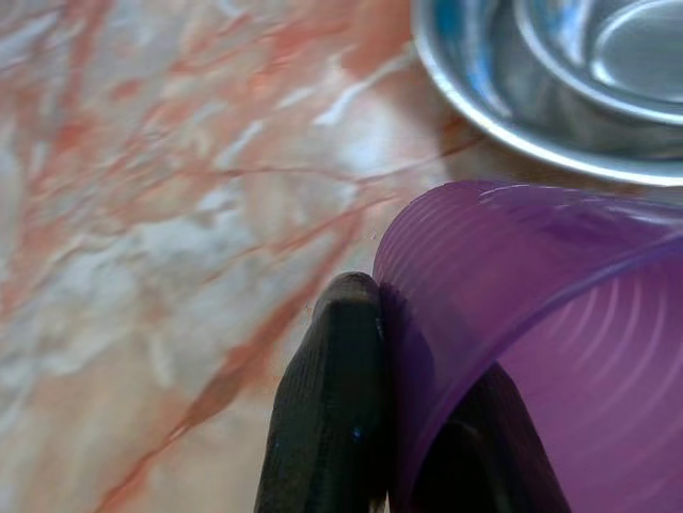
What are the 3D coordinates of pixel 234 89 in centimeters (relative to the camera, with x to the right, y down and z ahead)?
(-6.8, -10.1, 26.3)

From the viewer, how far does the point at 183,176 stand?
0.26 metres

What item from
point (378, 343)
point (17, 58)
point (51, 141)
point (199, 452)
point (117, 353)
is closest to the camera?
point (378, 343)

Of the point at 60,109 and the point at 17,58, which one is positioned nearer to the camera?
the point at 60,109

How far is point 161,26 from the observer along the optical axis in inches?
12.26

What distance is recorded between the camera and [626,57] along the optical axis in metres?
0.16

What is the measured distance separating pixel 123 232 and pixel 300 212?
0.392 feet

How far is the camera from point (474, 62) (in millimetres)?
180

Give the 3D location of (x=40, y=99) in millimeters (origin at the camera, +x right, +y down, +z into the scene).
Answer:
(-244, -124, 343)

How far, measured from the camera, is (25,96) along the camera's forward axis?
35.2 cm

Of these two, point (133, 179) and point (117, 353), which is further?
point (133, 179)

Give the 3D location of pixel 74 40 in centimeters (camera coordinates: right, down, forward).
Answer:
(-22.3, -17.6, 35.2)

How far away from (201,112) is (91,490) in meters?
0.22

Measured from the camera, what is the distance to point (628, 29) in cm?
16.4

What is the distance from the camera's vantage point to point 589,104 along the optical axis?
0.16 m

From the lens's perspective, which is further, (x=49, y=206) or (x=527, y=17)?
(x=49, y=206)

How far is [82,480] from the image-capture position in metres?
0.22

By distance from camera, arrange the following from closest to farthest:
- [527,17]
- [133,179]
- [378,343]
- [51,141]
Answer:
[378,343] → [527,17] → [133,179] → [51,141]

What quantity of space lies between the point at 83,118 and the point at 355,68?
0.695 feet

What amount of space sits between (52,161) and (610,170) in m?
0.35

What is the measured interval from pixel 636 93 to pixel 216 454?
0.23 metres

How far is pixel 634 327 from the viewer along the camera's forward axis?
0.12 m

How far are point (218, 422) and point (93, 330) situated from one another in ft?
0.34
